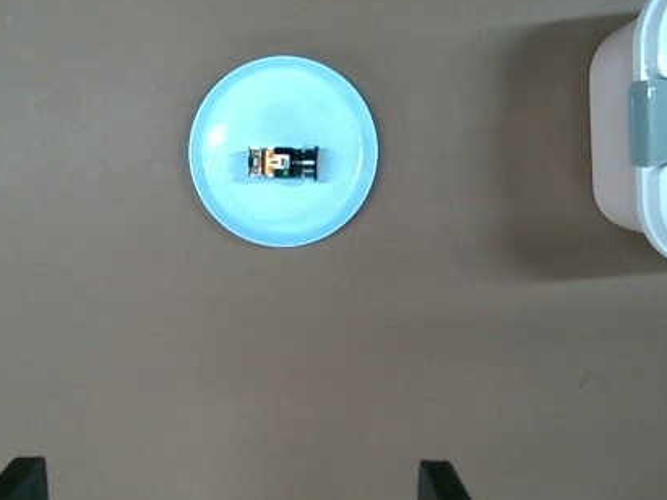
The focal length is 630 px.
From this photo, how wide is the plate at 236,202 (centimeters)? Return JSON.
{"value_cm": 18.7}
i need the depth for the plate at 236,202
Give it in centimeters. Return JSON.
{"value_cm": 63.9}
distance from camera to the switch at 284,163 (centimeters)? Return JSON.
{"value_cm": 60.1}
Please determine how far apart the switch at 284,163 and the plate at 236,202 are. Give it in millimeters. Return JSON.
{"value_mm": 70}
